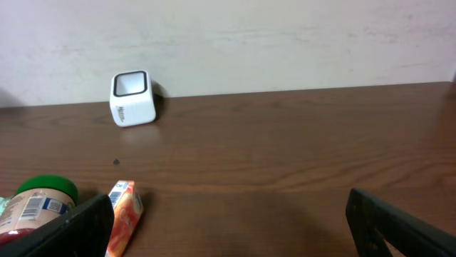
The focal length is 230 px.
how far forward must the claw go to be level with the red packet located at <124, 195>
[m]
approximately 0.129 m
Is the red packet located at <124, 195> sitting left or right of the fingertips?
left
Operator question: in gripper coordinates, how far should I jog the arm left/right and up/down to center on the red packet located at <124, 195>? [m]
left: 0.114 m; down: 0.104 m
